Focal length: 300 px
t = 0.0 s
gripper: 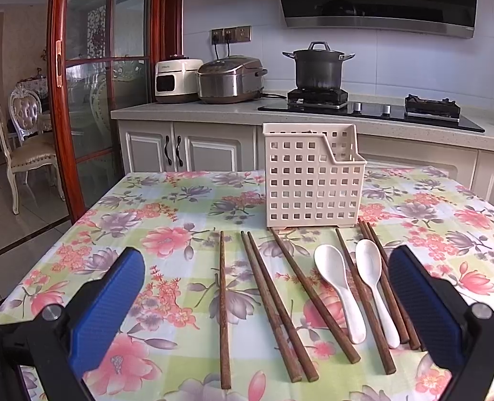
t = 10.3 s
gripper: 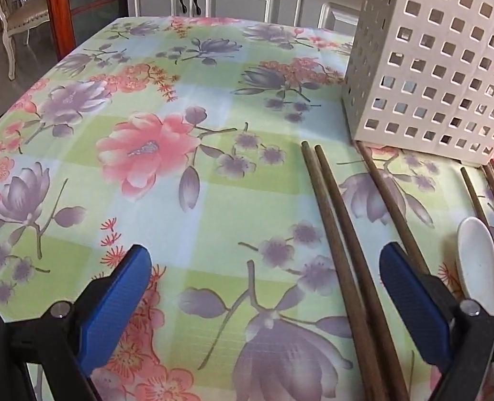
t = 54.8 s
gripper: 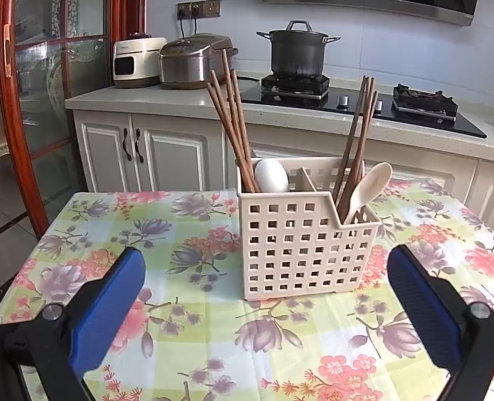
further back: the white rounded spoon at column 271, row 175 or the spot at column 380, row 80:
the spot at column 380, row 80
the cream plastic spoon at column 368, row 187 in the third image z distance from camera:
12.2 inches
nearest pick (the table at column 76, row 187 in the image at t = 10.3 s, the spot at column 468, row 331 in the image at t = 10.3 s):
the spot at column 468, row 331 in the image at t = 10.3 s
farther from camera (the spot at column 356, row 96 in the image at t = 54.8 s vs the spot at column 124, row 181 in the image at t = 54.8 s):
the spot at column 124, row 181 in the image at t = 54.8 s
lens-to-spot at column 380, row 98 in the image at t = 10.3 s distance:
7.0 inches
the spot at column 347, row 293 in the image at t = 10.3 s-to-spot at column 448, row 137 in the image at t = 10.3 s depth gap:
2.0 inches
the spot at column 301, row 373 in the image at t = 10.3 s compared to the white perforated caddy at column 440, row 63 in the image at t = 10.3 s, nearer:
the spot at column 301, row 373 in the image at t = 10.3 s
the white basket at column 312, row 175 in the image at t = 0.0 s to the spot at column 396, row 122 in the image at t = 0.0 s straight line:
22.4 inches
